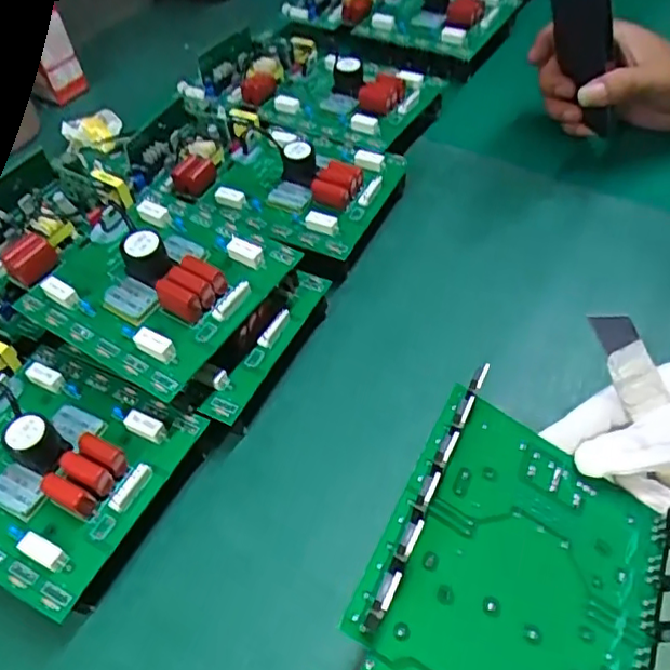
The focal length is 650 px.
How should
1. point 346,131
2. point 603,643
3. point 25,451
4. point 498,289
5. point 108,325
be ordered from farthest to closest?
1. point 346,131
2. point 498,289
3. point 108,325
4. point 25,451
5. point 603,643

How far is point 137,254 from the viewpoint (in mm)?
376

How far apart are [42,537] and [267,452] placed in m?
0.128

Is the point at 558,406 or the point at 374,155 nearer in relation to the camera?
the point at 558,406

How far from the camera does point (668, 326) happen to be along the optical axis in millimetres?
576

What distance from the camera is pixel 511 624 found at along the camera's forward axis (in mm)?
260

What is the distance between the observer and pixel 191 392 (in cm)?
38.9

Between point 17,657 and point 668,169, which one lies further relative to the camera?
point 668,169

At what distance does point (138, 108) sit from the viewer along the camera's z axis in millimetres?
622

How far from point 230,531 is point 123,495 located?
2.40 inches

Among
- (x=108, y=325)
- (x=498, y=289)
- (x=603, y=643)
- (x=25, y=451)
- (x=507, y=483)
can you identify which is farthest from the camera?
(x=498, y=289)

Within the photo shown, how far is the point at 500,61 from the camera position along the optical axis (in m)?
0.533

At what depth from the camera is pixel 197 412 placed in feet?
1.244

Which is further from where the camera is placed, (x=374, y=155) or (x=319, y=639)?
(x=374, y=155)

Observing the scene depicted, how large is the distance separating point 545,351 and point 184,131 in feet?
1.112

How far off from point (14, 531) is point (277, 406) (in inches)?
6.39

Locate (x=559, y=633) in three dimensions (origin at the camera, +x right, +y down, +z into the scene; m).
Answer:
(0.091, 0.121, 0.264)

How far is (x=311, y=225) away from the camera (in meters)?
0.471

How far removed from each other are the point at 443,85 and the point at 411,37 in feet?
0.299

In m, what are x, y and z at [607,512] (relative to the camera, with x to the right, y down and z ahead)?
(0.129, 0.084, 0.308)

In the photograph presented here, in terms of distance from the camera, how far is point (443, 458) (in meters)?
0.267

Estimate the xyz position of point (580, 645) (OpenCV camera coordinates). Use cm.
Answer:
(10.0, 12.6, 26.4)

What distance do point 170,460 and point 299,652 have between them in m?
0.122
